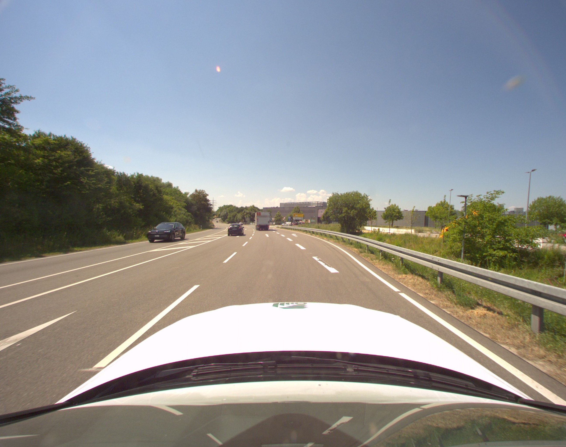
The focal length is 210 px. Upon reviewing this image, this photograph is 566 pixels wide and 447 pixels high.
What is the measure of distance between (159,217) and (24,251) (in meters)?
21.9

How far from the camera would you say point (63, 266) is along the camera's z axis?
7.73 metres

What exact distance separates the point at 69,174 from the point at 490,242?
96.8 feet

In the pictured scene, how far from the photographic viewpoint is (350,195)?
3529cm

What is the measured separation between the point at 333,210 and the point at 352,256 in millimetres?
29639

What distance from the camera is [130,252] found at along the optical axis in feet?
37.6

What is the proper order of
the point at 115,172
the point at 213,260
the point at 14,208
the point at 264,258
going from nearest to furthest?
the point at 213,260 < the point at 264,258 < the point at 14,208 < the point at 115,172

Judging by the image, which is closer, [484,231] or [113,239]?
[484,231]

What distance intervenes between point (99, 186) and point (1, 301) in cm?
1519

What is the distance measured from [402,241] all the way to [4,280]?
26.5m

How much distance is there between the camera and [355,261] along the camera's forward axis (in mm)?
8376

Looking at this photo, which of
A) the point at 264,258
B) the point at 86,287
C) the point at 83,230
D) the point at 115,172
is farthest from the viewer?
the point at 115,172

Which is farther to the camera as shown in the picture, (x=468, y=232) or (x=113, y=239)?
(x=113, y=239)

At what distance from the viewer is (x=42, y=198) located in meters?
14.4

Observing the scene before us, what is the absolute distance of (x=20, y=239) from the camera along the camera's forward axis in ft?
39.9

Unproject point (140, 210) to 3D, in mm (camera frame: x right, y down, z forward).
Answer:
(-19241, -1544, 27895)

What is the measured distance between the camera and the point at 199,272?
6.56 m

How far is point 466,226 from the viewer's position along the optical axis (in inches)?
550

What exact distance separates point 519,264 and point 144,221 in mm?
35502

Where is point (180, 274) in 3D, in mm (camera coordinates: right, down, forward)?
(-3167, 1531, 6283)

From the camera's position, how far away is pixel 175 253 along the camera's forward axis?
10729 millimetres

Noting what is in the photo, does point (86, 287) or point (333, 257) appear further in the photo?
point (333, 257)

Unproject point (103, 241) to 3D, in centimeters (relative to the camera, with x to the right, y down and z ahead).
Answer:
(-1502, 152, 1736)
